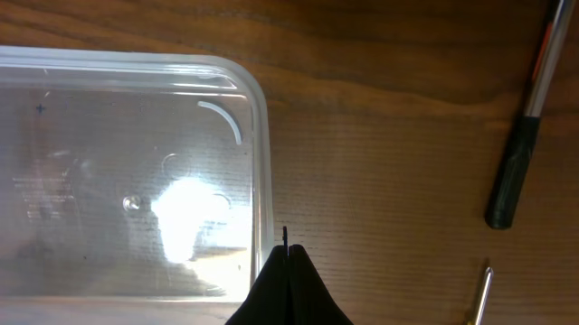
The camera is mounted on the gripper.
[request] The container located at x=137, y=225 - right of the hand or not? Return a boolean.
[reply] False
[request] I need to line up with the black handle located at x=509, y=181. How far sideways? [cm] Positive means right.
[reply] 15.6
[request] Going 20 centimetres along the direction the fingers point: short of the black handle located at x=509, y=181 still? Return a boolean.
[reply] False
[request] What's the remaining forward stroke to the container located at x=137, y=225? [cm]
[reply] 10.2
